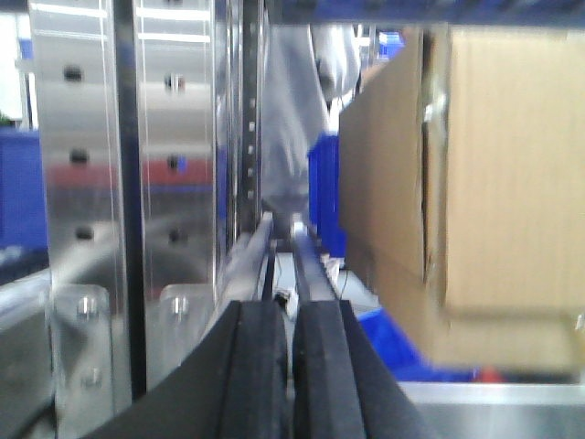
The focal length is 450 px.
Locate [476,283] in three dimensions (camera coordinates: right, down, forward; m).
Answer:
(0.107, 0.046, 0.250)

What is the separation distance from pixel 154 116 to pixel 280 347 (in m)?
0.221

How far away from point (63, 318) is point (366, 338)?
0.865 feet

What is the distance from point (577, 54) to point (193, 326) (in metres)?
0.276

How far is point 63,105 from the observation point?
265mm

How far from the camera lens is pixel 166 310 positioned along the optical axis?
0.986 ft

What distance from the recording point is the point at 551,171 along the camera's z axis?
0.813ft

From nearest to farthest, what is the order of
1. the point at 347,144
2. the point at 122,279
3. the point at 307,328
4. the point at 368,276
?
1. the point at 307,328
2. the point at 122,279
3. the point at 368,276
4. the point at 347,144

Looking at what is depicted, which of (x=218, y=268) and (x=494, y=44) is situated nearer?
(x=494, y=44)

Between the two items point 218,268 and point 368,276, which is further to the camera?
point 368,276

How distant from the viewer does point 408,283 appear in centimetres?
30.3

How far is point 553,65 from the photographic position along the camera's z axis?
0.242 m

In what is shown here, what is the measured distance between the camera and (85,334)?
29.8 centimetres

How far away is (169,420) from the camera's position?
6.5 centimetres

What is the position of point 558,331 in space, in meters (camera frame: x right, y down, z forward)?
(0.160, 0.076, 0.264)

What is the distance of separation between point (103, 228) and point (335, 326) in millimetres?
228

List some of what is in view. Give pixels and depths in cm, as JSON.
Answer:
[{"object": "brown cardboard carton", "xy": [493, 182], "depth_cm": 24.6}]

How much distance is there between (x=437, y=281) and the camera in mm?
258
